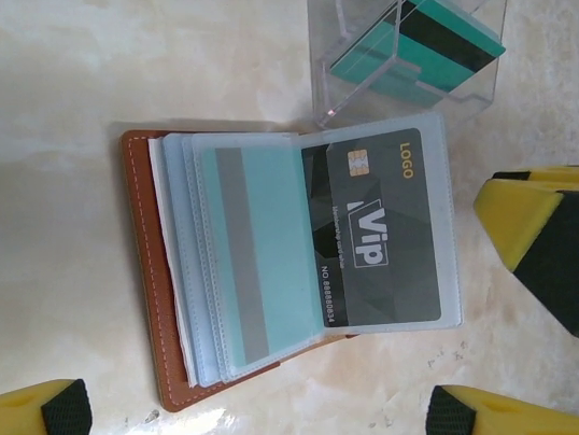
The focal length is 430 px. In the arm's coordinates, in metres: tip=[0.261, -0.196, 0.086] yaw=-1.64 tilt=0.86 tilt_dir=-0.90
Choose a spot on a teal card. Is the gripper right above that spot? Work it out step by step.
Teal card: at (279, 246)
Where the gripper would land: (122, 358)
Gap right in the image: about 0.062 m
Gap up in the image: about 0.043 m
Image right, in the arm's axes = (cos(yaw), sin(yaw)) = (cos(-1.64), sin(-1.64)) = (-0.069, -0.998)
Image up, in the arm's axes = (-sin(yaw), cos(yaw)) = (0.998, -0.069)
Move = gap right * image right + gap up * image up = 0.062 * (-0.069, -0.998) + 0.043 * (0.998, -0.069) = (0.039, -0.065) m
New position = tip + move = (0.261, -0.196) + (0.039, -0.065) = (0.300, -0.261) m
Length of the move = sqrt(0.039^2 + (-0.065)^2) = 0.076 m
Lined up (within 0.02 m)? 0.076 >= 0.02, so no
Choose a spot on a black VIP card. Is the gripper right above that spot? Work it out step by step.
Black VIP card: at (381, 235)
Where the gripper would land: (122, 358)
Gap right in the image: about 0.102 m
Gap up in the image: about 0.049 m
Image right, in the arm's axes = (cos(yaw), sin(yaw)) = (cos(-1.64), sin(-1.64)) = (-0.069, -0.998)
Image up, in the arm's axes = (-sin(yaw), cos(yaw)) = (0.998, -0.069)
Move = gap right * image right + gap up * image up = 0.102 * (-0.069, -0.998) + 0.049 * (0.998, -0.069) = (0.042, -0.105) m
New position = tip + move = (0.261, -0.196) + (0.042, -0.105) = (0.303, -0.301) m
Length of the move = sqrt(0.042^2 + (-0.105)^2) = 0.113 m
Lined up (within 0.02 m)? 0.113 >= 0.02, so no
